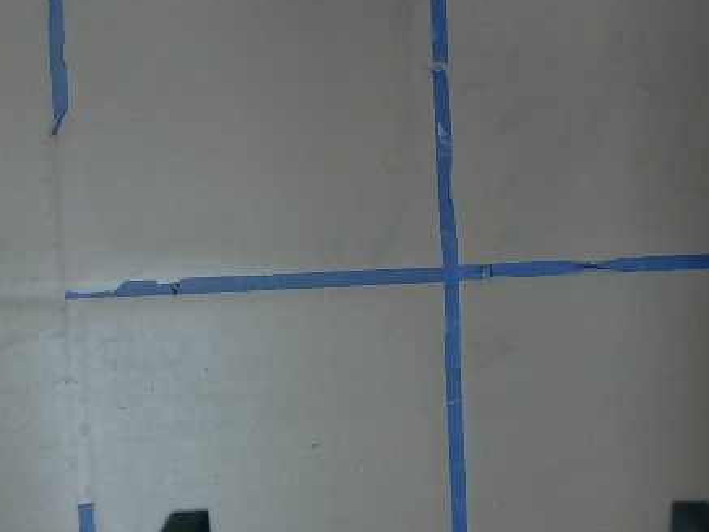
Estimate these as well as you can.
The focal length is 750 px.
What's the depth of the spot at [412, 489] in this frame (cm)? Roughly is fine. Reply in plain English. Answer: About 50 centimeters.
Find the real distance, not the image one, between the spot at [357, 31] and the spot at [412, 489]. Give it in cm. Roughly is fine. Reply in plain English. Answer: About 30 centimeters.
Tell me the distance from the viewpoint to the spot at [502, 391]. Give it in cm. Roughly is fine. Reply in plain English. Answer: About 49 centimeters.
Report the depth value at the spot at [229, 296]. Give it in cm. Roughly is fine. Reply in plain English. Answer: 49 centimeters, roughly.
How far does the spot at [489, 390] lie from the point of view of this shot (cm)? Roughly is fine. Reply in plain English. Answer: 49 centimeters, roughly.
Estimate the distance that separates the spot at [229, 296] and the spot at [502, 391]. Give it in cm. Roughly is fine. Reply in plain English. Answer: Straight line: 19 centimeters.
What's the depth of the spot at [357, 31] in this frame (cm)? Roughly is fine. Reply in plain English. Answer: The camera is 47 centimeters from the spot at [357, 31].
